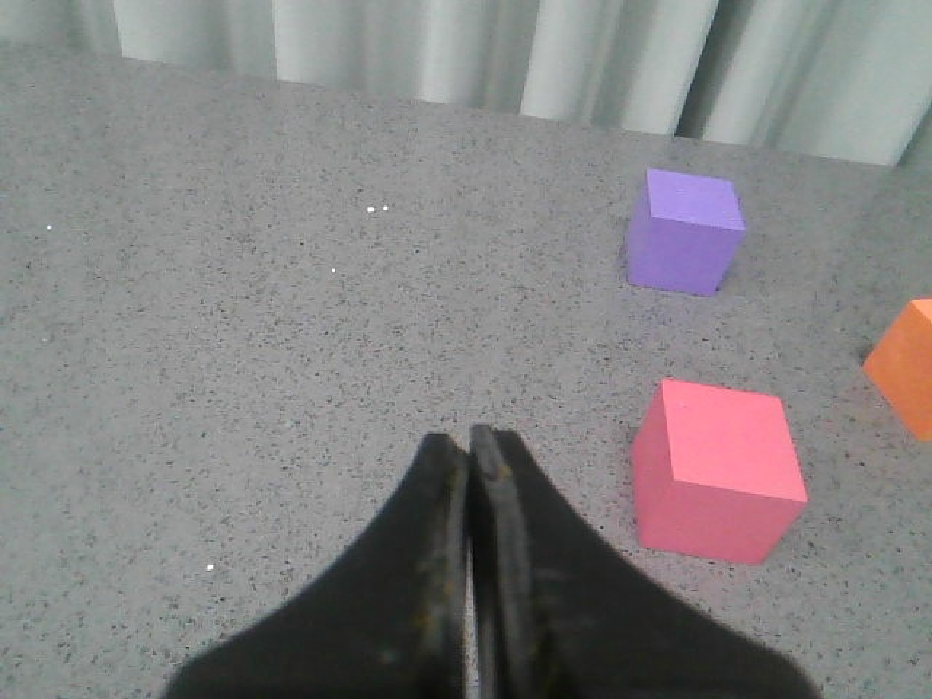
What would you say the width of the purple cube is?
3 in
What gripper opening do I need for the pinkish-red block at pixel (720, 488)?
3 in
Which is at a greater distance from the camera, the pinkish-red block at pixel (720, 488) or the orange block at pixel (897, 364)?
the orange block
